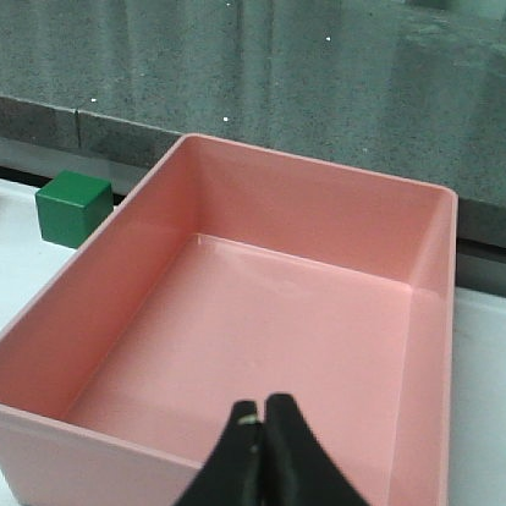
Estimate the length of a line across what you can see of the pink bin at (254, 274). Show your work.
Real span ~ 25.5 cm
Edges: (3, 330), (450, 346)
Apparent span = sqrt((450 - 3)**2 + (346 - 330)**2) = 447 px
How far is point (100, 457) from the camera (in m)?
0.291
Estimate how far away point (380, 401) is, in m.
0.443
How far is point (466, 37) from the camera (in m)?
0.898
